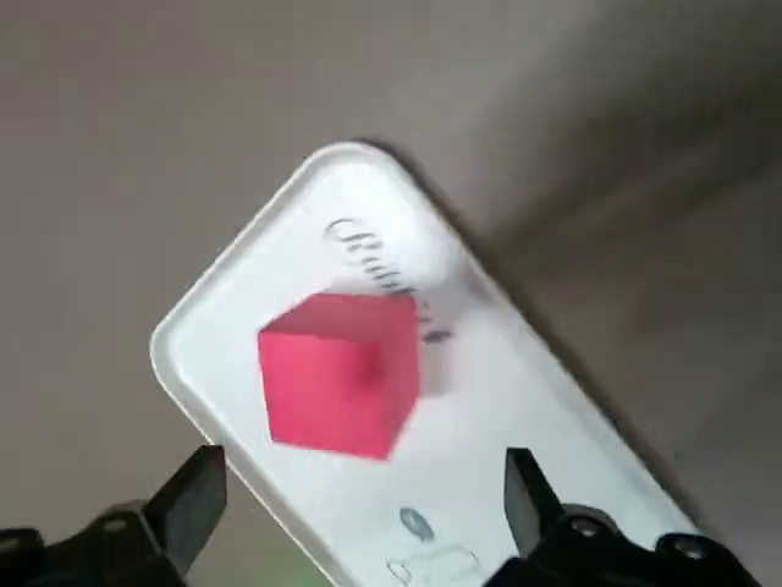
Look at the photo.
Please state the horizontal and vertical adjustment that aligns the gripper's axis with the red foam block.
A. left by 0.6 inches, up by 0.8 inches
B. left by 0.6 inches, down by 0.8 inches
A.

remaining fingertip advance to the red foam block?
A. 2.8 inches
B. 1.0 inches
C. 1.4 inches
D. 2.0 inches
D.

